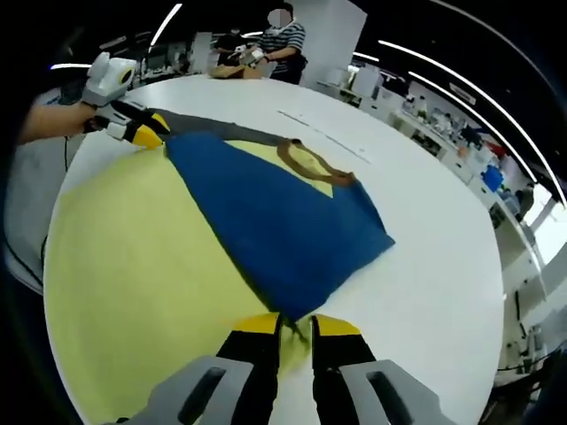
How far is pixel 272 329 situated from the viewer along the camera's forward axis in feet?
0.28

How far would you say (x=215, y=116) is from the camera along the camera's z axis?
0.35m

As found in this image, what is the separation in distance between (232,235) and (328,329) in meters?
0.11

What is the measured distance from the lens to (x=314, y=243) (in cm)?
16.9

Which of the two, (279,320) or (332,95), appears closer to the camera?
(279,320)

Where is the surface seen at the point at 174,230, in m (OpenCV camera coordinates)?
(-0.109, 0.003, 0.150)

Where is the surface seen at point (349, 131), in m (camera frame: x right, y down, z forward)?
(0.156, -0.263, 0.453)

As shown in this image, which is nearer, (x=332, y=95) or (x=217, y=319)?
(x=217, y=319)

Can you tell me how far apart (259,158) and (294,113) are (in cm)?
30.4

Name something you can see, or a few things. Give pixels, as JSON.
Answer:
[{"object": "brown box", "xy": [228, 69]}, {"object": "striped shirt", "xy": [283, 35]}]

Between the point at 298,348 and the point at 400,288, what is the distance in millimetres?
123

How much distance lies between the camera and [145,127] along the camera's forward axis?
0.594 ft

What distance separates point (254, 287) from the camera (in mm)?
135

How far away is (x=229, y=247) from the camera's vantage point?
0.15 metres

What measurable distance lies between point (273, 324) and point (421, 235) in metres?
0.24

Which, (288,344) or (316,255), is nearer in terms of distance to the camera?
(288,344)

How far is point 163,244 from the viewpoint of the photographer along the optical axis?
13.7cm

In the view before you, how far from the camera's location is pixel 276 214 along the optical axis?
184 millimetres
